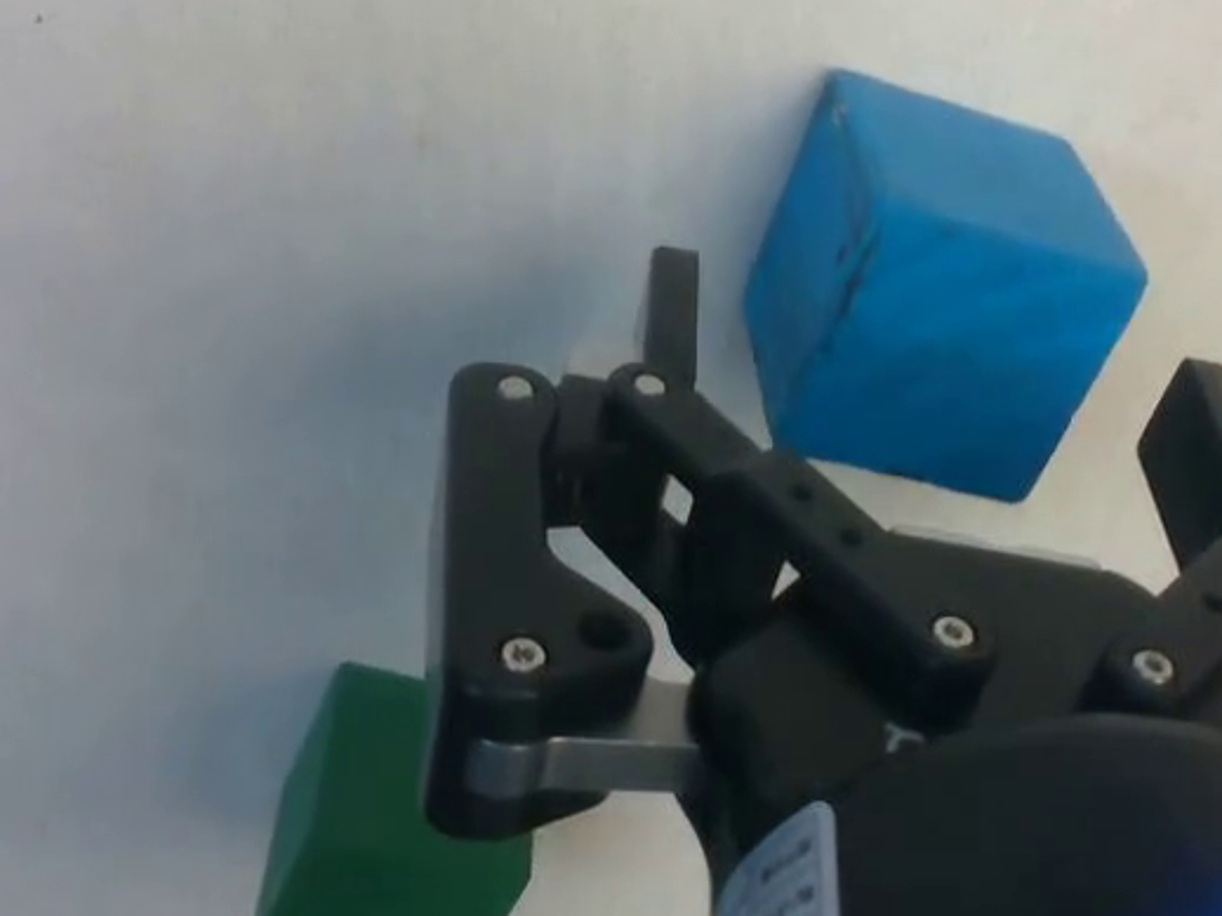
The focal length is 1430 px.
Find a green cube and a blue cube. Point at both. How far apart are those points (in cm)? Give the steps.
Green cube: at (380, 900), depth ≈ 31.4 cm
Blue cube: at (950, 279), depth ≈ 22.6 cm
Gap across the image ≈ 16.5 cm
Depth gap = 31.4 − 22.6 = 8.8 cm
Distance = √(gap across the image² + depth gap²) = √(16.5² + 8.8²) = 18.7 cm
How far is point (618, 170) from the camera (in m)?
0.26
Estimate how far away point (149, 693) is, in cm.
33.8
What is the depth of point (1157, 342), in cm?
30.0
